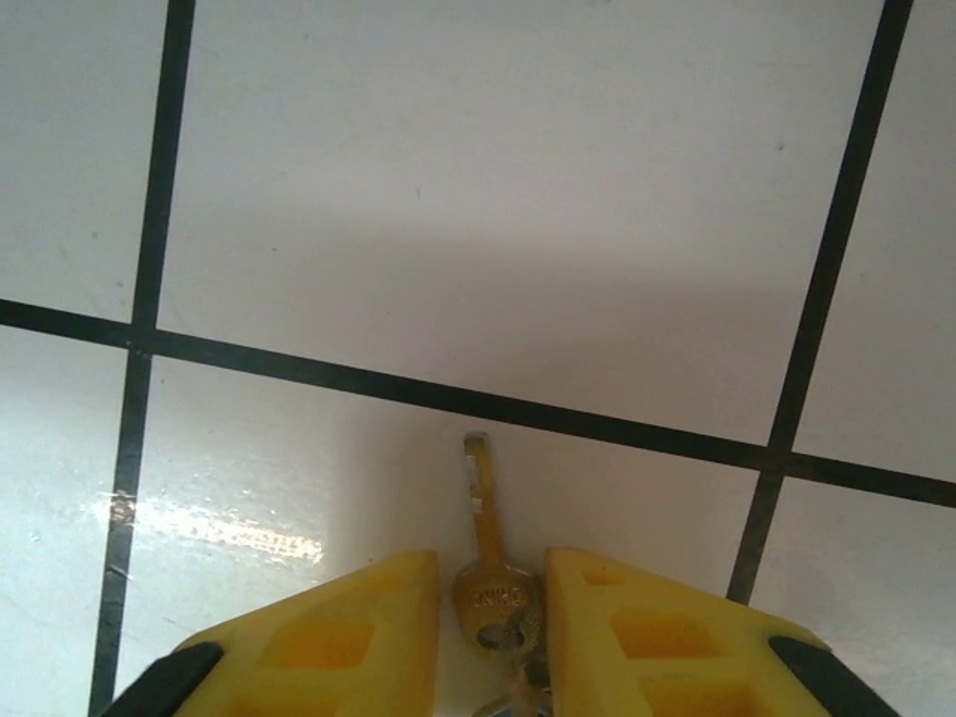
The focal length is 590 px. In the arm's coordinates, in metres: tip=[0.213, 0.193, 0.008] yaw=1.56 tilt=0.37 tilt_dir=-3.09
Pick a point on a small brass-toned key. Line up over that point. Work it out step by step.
Small brass-toned key: at (481, 516)
Spot straight below the gripper: (490, 582)
Gap right in the picture ≈ -0.001 m
Gap up in the picture ≈ 0.011 m
Picture right, in the arm's axes = (cos(yaw), sin(yaw)) = (cos(1.56), sin(1.56)) = (0.011, 1.000)
Picture up, in the arm's axes = (-sin(yaw), cos(yaw)) = (-1.000, 0.011)
Move = gap right · picture right + gap up · picture up = -0.001 · (0.011, 1.000) + 0.011 · (-1.000, 0.011) = (-0.011, -0.001) m
Target = tip + move = (0.213, 0.193) + (-0.011, -0.001) = (0.202, 0.192) m
Length of the move = √((-0.011)² + (-0.001)²) = 0.011 m
Lined up already (within 0.02 m)? 0.011 < 0.02, so yes
